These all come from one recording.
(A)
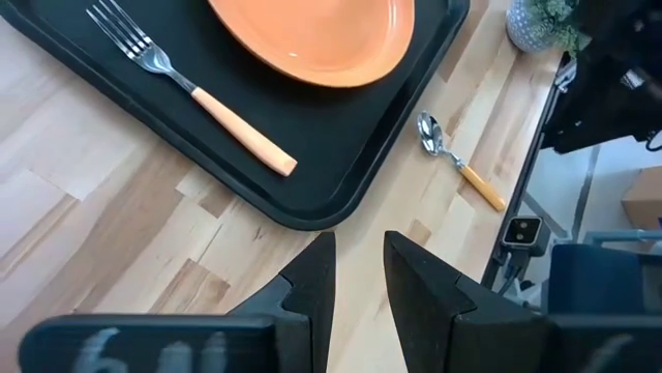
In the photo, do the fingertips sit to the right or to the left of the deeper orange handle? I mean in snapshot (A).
left

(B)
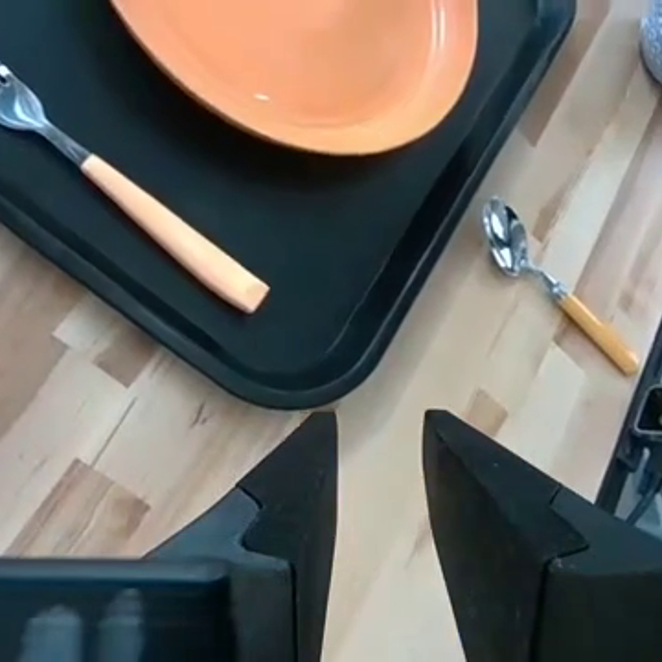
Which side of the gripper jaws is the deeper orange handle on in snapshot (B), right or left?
right

